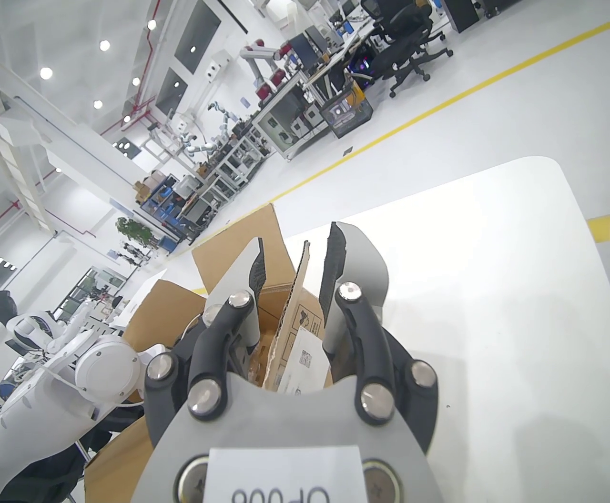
### How far into the scene is the point at column 222, row 177, counting from the camera?
4.86 m

### dist the point at column 342, row 67 to the point at column 254, row 176?
2.74 m

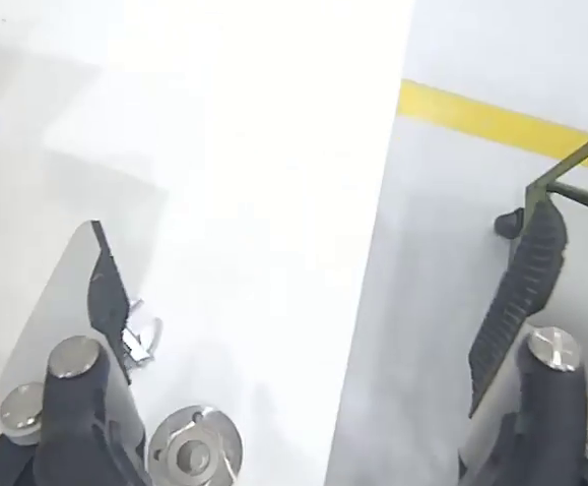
### How far into the scene is the point at column 175, row 476, counting from the camera?
0.30 m

### dist the point at column 154, row 227 to the point at column 511, row 132?
1.10 m

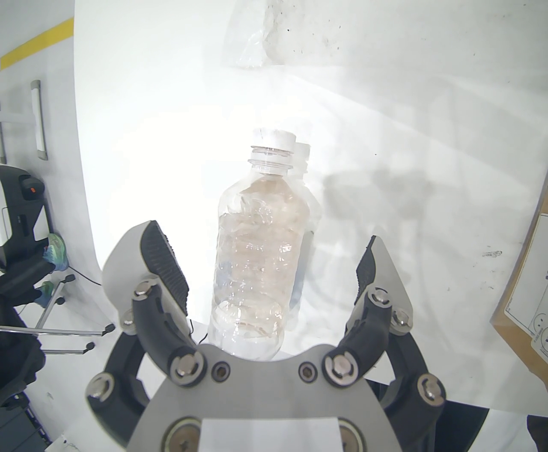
### How far into the scene is the point at column 445, row 268, counting from the camera?
0.15 m

### dist the point at column 91, row 220 to the point at column 352, row 149?
0.33 m

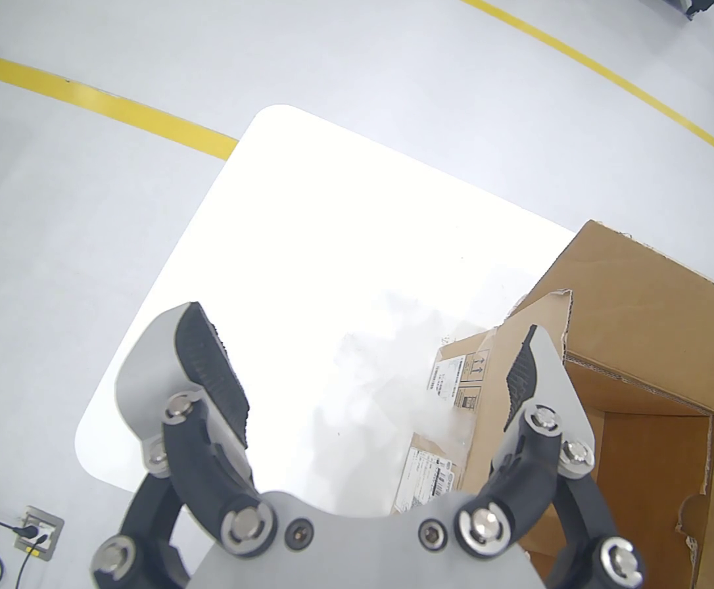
### How far into the scene is the point at column 356, row 456, counting from the camera?
0.40 m

### dist the point at column 640, row 18 to the point at column 592, row 24?
0.66 m

